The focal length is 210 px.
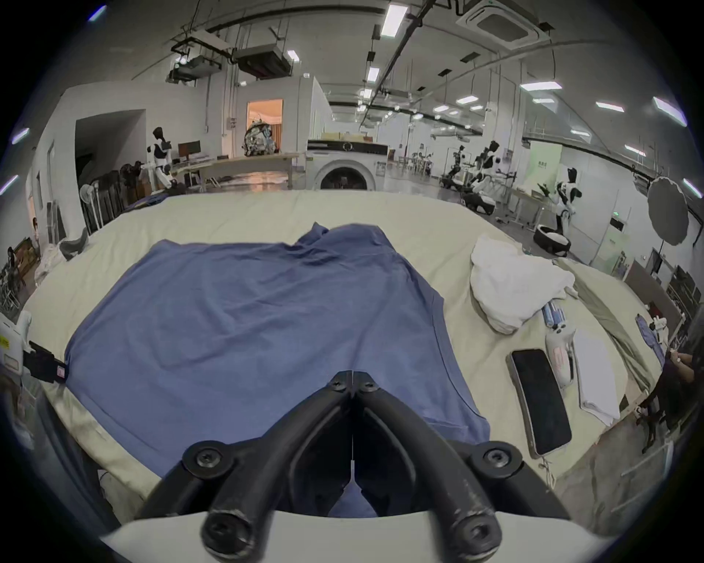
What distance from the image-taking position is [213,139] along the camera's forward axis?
13.295 feet

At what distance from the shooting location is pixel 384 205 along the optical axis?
0.76 metres

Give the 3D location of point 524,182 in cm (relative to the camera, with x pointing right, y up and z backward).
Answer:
(428.3, 246.0, -359.5)

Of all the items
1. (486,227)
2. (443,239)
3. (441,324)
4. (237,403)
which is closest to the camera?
(237,403)

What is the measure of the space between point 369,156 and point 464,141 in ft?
21.98

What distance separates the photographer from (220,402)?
0.17m

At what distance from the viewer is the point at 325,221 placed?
566mm

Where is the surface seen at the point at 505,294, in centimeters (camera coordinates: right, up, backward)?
(27.9, -2.4, -31.2)

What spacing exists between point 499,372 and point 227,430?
0.34 m

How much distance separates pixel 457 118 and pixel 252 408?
8840 millimetres

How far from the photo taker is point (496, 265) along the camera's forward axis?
0.40 meters

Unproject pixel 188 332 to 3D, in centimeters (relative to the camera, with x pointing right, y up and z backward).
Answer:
(-23.4, -7.4, -23.3)

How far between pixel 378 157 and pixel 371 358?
4.802ft

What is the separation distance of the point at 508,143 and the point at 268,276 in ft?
24.03

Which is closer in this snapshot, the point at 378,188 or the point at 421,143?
the point at 378,188

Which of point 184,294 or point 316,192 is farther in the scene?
point 316,192

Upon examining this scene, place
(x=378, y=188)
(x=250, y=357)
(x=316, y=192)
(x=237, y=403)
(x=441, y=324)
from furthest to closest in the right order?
(x=378, y=188) → (x=316, y=192) → (x=441, y=324) → (x=250, y=357) → (x=237, y=403)

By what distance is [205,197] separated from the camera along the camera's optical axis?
833 millimetres

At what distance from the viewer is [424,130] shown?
5.64 meters

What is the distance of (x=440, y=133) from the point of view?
18.326 feet

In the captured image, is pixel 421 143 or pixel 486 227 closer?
pixel 486 227

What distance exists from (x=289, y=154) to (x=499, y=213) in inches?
191.23

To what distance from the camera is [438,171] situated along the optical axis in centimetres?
618.8
